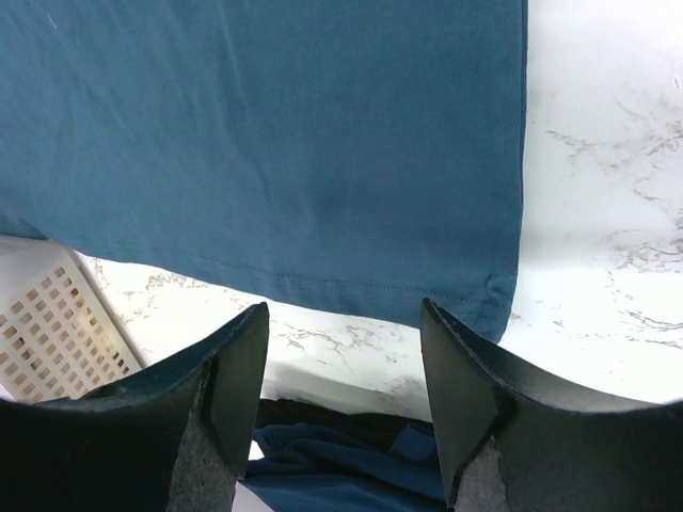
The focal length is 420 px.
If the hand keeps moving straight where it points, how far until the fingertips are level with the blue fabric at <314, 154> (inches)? approximately 3.0 inches
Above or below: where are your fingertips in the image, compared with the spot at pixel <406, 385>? above
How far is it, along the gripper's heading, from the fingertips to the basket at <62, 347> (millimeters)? approximately 74 millimeters
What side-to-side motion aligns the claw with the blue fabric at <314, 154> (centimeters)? left: 1.3 centimeters
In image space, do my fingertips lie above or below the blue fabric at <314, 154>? below
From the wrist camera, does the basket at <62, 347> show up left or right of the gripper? left
